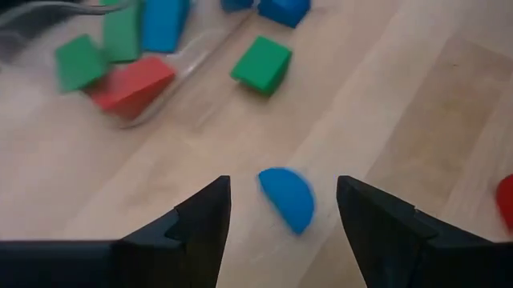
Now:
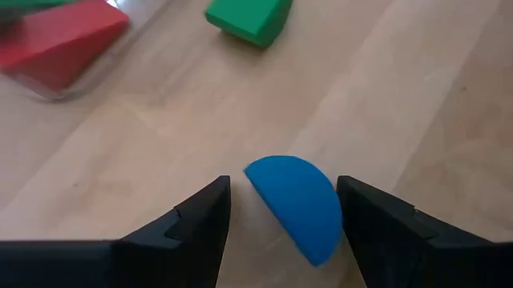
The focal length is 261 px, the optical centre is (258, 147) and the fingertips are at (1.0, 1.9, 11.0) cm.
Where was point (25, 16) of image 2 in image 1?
[112, 70]
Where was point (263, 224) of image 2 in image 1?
[268, 214]
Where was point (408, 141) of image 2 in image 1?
[368, 159]
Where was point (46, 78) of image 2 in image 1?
[123, 113]
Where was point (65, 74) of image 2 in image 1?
[134, 110]
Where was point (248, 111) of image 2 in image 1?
[259, 138]
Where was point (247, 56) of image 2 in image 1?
[258, 100]
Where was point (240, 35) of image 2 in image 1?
[254, 88]
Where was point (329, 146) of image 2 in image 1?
[314, 161]
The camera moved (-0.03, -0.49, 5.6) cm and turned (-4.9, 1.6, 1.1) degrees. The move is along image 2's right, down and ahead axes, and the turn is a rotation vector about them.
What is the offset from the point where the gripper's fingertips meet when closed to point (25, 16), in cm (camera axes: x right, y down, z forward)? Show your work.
Match in image 1: (112, 70)
Lens distortion: small
With the camera's turn undone = (112, 70) rotated by (4.9, -1.6, -1.1) degrees = (96, 47)
Disparity in x = 96 - 25 = 71 px
Pixels from centre = 96 - 258 = -162 px
Depth = (focal length · move right - pixels from centre · move ahead) / disparity = (261 · (-0.03) - (-162) · 5.6) / 71 = (-7.83 - (-907.2)) / 71 = 899.37 / 71 = 12.7 cm
Right of the camera ≈ -11.5 cm
Down from the camera ≈ -6.5 cm
From the fingertips = (right, down, depth) - fingertips = (-11.5, -6.5, 12.7) - (1.0, 1.9, 11.0) = (-12.5, -8.4, 1.7) cm
Between the fingers? no
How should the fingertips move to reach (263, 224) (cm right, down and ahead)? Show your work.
Match in image 1: (268, 214)
Lens distortion: small
With the camera's turn undone = (268, 214) rotated by (4.9, -1.6, -1.1) degrees = (262, 190)
Disparity in y = 190 - 224 = -34 px
Pixels from centre = 190 - 147 = 43 px
Depth = (focal length · move down - pixels from centre · move ahead) / disparity = (261 · (-0.49) - 43 · 5.6) / (-34) = (-127.89 - 240.8) / (-34) = -368.69 / (-34) = 10.8 cm
Right of the camera = (x - centre x) · depth / focal length = (263 - 258) · 10.8 / 261 = 0.2 cm
Down from the camera = (y - centre y) · depth / focal length = (224 - 147) · 10.8 / 261 = 3.2 cm
From the fingertips = (right, down, depth) - fingertips = (0.2, 3.2, 10.8) - (1.0, 1.9, 11.0) = (-0.8, 1.3, -0.2) cm
Between the fingers? maybe
